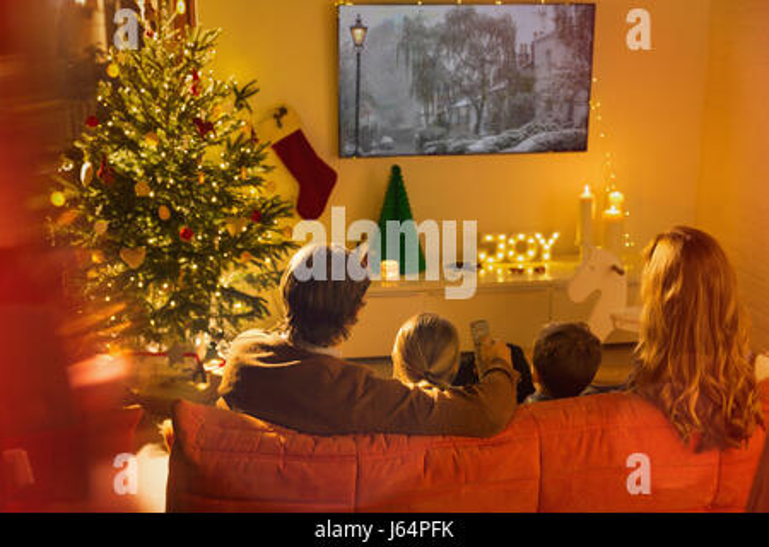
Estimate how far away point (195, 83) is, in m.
3.615
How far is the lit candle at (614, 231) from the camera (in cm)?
475.0
